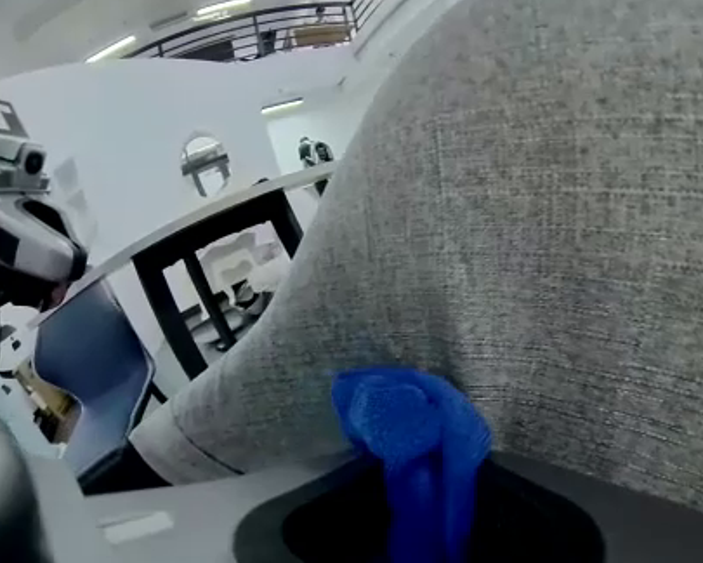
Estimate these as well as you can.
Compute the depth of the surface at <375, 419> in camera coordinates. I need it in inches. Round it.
Around 3 inches
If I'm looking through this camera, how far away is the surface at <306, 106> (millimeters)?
Around 4703 millimeters
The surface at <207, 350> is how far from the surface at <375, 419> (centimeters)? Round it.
Around 225 centimeters
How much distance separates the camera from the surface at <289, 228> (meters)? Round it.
Around 0.60 meters
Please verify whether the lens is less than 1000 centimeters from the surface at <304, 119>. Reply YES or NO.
YES
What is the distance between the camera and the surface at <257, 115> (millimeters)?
Around 2469 millimeters
